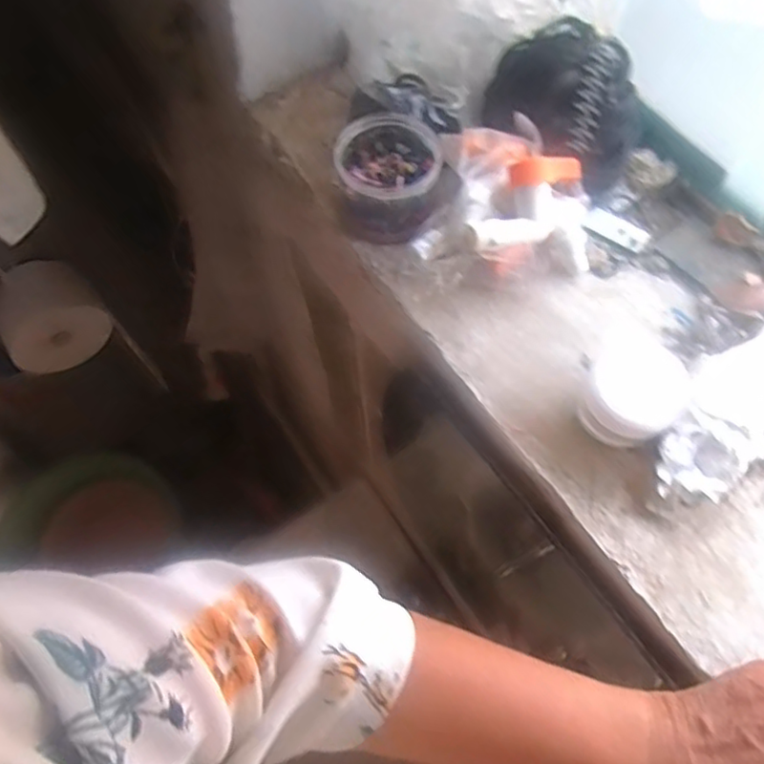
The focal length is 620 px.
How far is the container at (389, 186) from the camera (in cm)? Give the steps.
Opposite edges: (396, 113), (396, 244)
Physical size ≈ 10.8 cm
Size in the image = 244 − 113 = 131 px
Depth = focal length × physical size / size in the image = 620 × 10.8 / 131 = 51.1 cm
